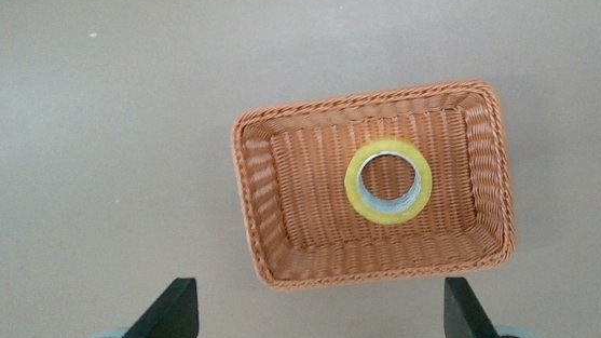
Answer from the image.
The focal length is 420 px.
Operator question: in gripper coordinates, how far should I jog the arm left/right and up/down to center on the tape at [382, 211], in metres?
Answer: You'd move 0.055 metres to the right and 0.082 metres down.
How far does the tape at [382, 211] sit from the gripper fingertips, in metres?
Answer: It measures 0.401 metres.
